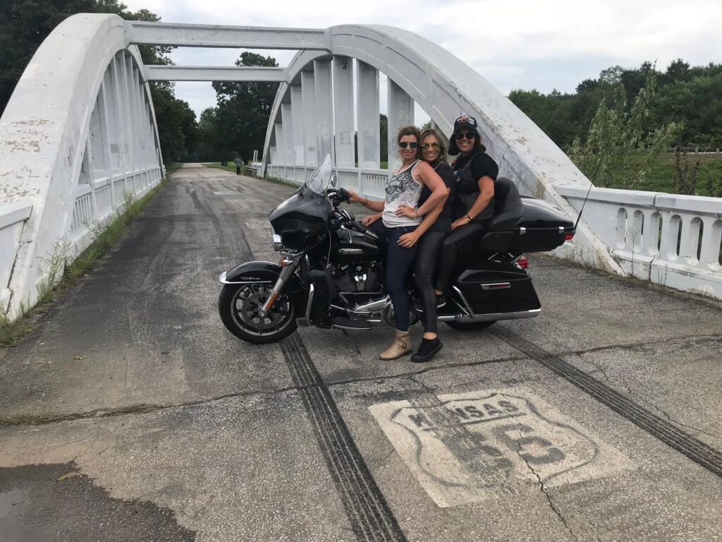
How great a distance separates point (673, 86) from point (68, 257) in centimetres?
7867

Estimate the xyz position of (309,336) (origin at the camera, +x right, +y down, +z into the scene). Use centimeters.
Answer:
(-43, 55, 455)

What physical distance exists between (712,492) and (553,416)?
84 cm

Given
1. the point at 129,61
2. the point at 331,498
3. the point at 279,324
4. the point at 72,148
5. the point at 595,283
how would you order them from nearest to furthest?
the point at 331,498, the point at 279,324, the point at 595,283, the point at 72,148, the point at 129,61

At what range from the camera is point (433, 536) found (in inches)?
84.1

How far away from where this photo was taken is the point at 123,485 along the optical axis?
8.27 ft

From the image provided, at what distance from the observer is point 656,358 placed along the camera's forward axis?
3889mm

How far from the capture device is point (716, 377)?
139 inches

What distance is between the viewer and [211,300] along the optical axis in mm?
5641

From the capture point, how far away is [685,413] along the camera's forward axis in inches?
121

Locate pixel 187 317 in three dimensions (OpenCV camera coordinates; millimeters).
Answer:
(-1622, 433, 5094)

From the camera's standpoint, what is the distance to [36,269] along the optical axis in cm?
545

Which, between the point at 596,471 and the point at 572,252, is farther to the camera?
the point at 572,252

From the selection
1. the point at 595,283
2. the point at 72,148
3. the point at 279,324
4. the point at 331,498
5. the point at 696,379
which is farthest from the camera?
the point at 72,148

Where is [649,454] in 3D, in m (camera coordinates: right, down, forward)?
(1.42, 0.90, 2.68)

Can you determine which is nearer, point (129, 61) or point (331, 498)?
point (331, 498)

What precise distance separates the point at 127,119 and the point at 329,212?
16.5 m

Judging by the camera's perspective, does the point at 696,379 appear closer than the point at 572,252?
Yes

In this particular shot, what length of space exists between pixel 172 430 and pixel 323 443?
2.84ft

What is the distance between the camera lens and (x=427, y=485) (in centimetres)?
246

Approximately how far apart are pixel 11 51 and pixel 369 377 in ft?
122

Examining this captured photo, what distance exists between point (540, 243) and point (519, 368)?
39.2 inches

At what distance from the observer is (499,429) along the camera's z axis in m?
2.93
